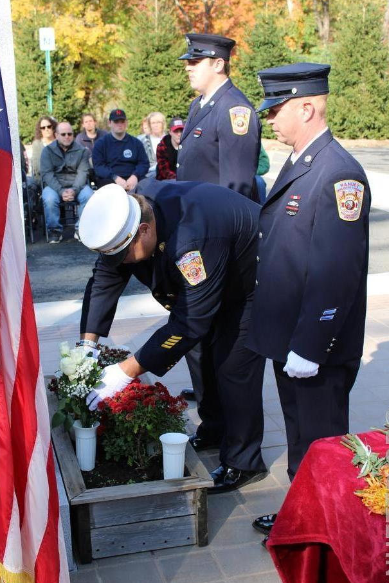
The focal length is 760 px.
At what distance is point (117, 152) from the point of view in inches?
410

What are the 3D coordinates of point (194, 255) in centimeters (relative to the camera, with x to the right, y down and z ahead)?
(0, -16, 329)

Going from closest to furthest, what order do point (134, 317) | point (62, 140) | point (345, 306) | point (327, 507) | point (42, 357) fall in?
point (327, 507) < point (345, 306) < point (42, 357) < point (134, 317) < point (62, 140)

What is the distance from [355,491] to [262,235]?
57.7 inches

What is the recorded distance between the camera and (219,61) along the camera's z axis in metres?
4.92

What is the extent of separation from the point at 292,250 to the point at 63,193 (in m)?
7.67

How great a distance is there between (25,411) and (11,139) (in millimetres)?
875

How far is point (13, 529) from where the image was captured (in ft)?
8.03

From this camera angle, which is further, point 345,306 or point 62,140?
point 62,140

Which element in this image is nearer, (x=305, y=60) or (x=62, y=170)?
(x=62, y=170)

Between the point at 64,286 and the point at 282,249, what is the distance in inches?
205

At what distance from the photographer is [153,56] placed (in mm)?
22029

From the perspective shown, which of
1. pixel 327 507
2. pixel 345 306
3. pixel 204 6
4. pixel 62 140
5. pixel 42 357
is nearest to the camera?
pixel 327 507

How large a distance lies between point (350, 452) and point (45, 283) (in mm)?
6248

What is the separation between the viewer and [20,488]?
2497mm

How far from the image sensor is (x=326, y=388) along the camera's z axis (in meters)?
3.29

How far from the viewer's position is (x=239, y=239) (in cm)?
364

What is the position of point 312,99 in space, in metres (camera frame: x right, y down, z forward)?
(0.49, -0.79, 3.14)

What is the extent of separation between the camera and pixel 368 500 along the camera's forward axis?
2164 mm

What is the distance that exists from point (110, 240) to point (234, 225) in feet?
2.38

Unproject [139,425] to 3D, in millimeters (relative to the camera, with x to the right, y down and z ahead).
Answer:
(-254, 618, 3489)

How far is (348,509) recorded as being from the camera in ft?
7.24
